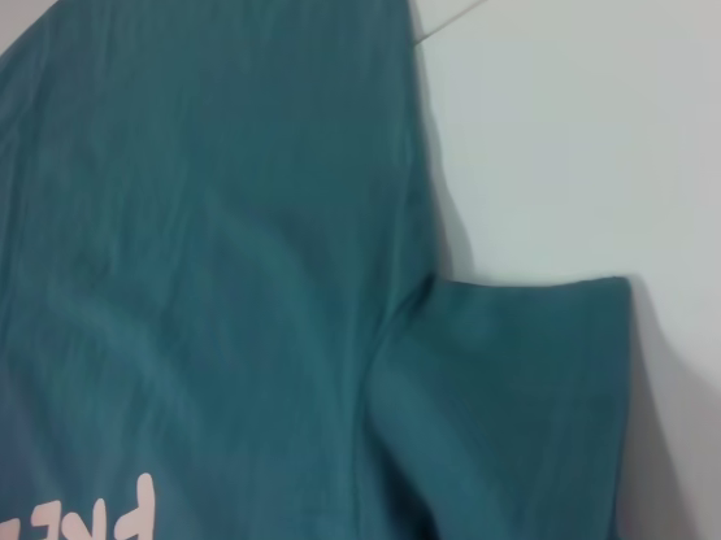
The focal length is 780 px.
From the viewpoint of this photo, point (673,383) is 25.5 cm away.
The range from the camera to point (159,148) is 51.0 cm.
The nearer to the camera, of point (626,142) and point (108,384), is point (626,142).
Looking through the camera, point (699,375) is about 25.1 cm away.
Seen from the camera, point (304,247) lies at a depth of 38.7 cm.
The 3D distance between point (159,148) and point (108,384) comes to 15.6 cm.
Seen from the camera, point (176,403) lies at a depth of 40.4 cm.
The distance from point (673,383) to point (626,142) is 9.6 cm.
